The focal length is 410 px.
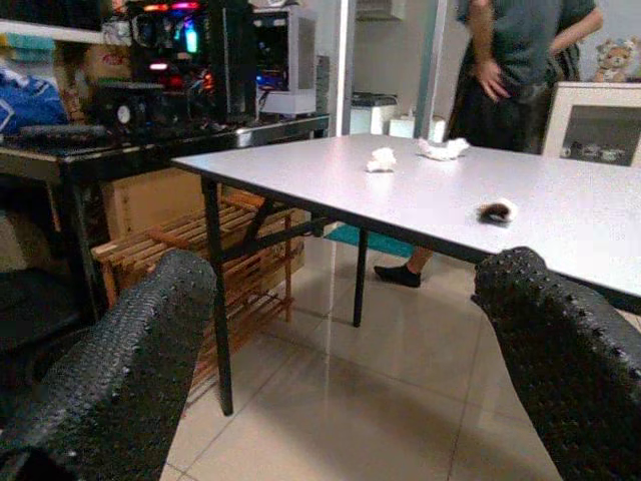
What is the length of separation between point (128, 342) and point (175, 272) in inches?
0.73

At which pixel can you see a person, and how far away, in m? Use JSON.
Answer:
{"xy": [511, 60], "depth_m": 1.249}

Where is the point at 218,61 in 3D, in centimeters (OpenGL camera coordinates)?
(-33.2, 56.3, -130.6)

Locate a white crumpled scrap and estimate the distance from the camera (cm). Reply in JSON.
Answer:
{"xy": [381, 159], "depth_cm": 80.6}

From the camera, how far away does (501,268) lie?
92 mm

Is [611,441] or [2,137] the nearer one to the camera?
[611,441]

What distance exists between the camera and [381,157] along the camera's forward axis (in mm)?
806

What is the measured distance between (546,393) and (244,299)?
4.199 ft

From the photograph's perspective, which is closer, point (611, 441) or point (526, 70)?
point (611, 441)

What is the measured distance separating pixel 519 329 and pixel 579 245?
48.4cm

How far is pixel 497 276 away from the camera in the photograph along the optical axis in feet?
0.30

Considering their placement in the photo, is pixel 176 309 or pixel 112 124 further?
pixel 112 124

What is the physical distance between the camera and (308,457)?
95.7cm

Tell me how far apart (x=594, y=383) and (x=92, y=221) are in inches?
44.66

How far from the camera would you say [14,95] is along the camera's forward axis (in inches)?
43.72

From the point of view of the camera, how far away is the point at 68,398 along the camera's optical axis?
56 mm

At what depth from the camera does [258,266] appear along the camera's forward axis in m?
1.25

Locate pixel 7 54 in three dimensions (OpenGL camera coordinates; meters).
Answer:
(-0.947, 0.546, -1.220)

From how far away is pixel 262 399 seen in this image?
1.13 metres
